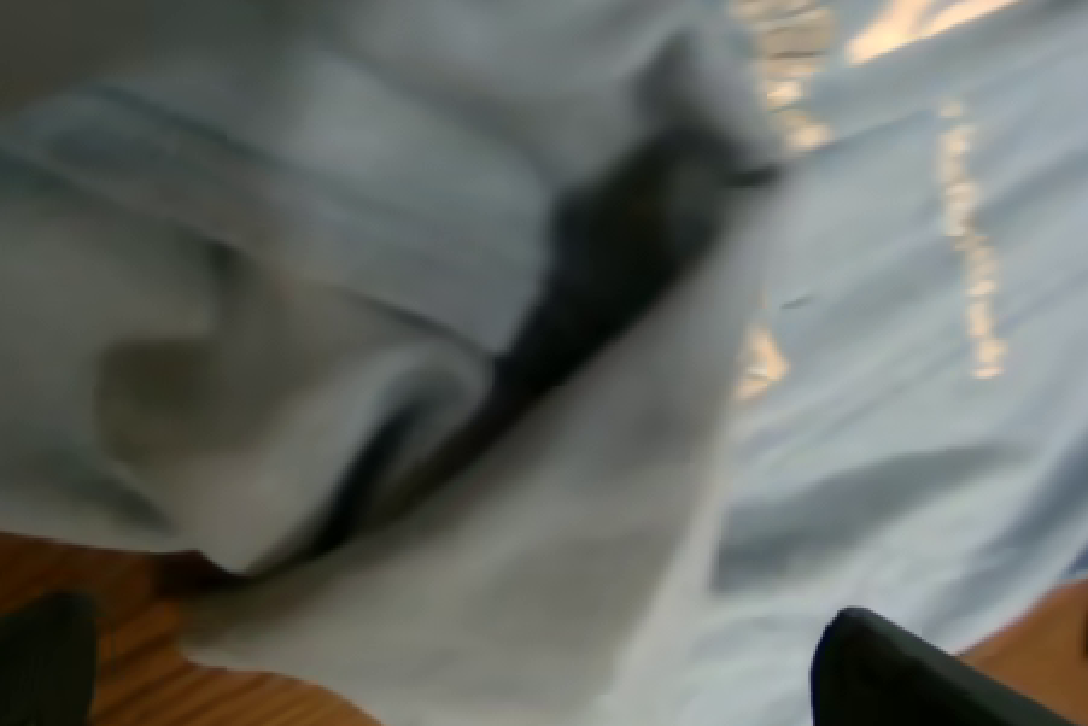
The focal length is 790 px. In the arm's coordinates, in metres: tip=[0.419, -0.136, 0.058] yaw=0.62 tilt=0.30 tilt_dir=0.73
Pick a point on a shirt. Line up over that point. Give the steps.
Shirt: at (483, 454)
Going straight down, the gripper lands at: (363, 408)
Gap right in the image ≈ 0.025 m
Gap up in the image ≈ -0.015 m
Image right, in the arm's axes = (cos(yaw), sin(yaw)) = (cos(0.62), sin(0.62)) = (0.814, 0.581)
Image up, in the arm's axes = (-sin(yaw), cos(yaw)) = (-0.581, 0.814)
Move = gap right · image right + gap up · image up = 0.025 · (0.814, 0.581) + (-0.015) · (-0.581, 0.814) = (0.029, 0.002) m
Goal = tip + move = (0.419, -0.136) + (0.029, 0.002) = (0.448, -0.134) m
Length of the move = √(0.029² + 0.002²) = 0.029 m
Lined up before the move (within 0.02 m)? 0.029 ≥ 0.02, so no
